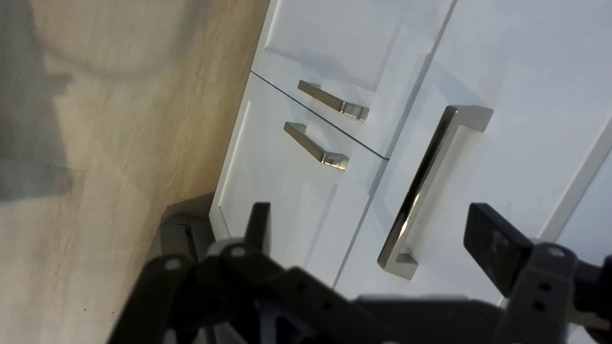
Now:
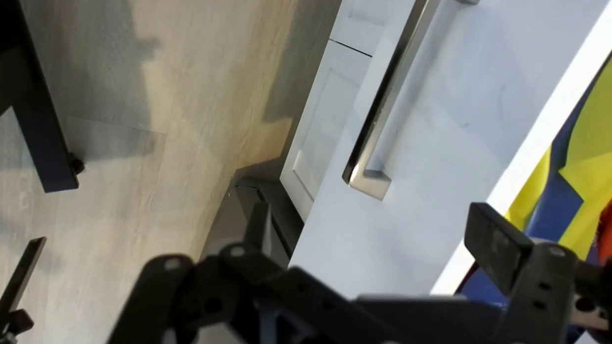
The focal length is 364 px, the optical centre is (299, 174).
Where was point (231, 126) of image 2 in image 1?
[159, 161]
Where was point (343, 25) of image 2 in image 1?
[261, 57]
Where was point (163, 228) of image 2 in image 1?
[88, 271]
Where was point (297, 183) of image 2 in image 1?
[221, 219]
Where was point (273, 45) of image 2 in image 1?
[198, 78]
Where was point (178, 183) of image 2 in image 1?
[102, 222]
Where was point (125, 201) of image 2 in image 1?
[42, 243]
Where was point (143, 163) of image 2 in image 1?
[61, 201]
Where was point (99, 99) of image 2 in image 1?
[6, 136]
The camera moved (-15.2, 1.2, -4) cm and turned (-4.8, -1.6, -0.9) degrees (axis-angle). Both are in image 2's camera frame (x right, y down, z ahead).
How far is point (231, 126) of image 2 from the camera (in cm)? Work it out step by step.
Match in image 1: (159, 161)
Lens distortion: small
Corrected for the turn = (159, 161) rotated by (4.8, 1.6, 0.9) degrees = (170, 128)
Disparity in x = 170 - 231 = -61 px
Pixels from centre = 170 - 299 = -129 px
Depth = (focal length · move right - pixels from centre · move ahead) / disparity = (364 · (-15.2) - (-129) · (-4)) / (-61) = (-5532.8 - 516) / (-61) = -6048.8 / (-61) = 99.2 cm
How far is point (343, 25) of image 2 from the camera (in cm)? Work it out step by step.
Match in image 1: (261, 57)
Lens distortion: small
Corrected for the turn = (261, 57) rotated by (4.8, 1.6, 0.9) degrees = (272, 22)
Disparity in x = 272 - 343 = -71 px
Pixels from centre = 272 - 299 = -27 px
Depth = (focal length · move right - pixels from centre · move ahead) / disparity = (364 · (-15.2) - (-27) · (-4)) / (-71) = (-5532.8 - 108) / (-71) = -5640.8 / (-71) = 79.4 cm
